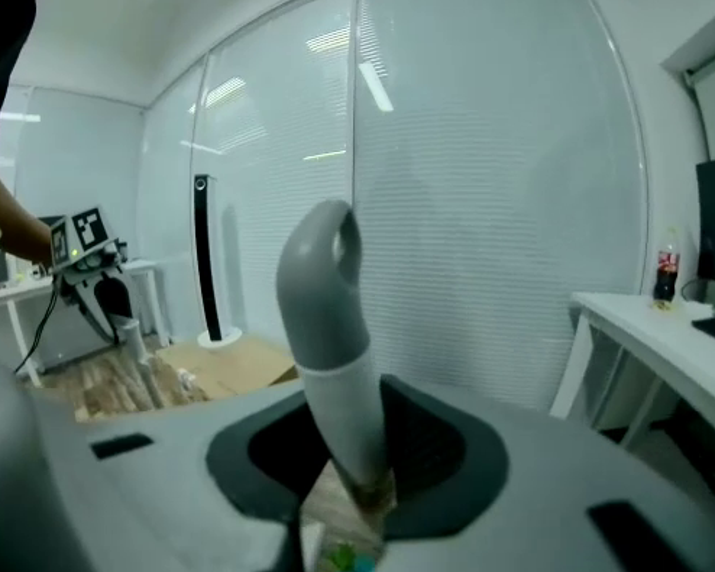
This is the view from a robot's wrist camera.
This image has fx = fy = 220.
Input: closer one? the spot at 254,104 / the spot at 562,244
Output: The spot at 562,244, by the look of it.
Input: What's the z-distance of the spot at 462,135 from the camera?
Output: Its depth is about 60.3 centimeters.
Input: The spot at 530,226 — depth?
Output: Close to 59.4 centimeters.
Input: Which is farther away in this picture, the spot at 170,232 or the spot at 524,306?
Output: I think the spot at 170,232.
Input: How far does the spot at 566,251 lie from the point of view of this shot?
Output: 56.0 centimeters from the camera.
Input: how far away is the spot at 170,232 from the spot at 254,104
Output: ~116.7 centimeters
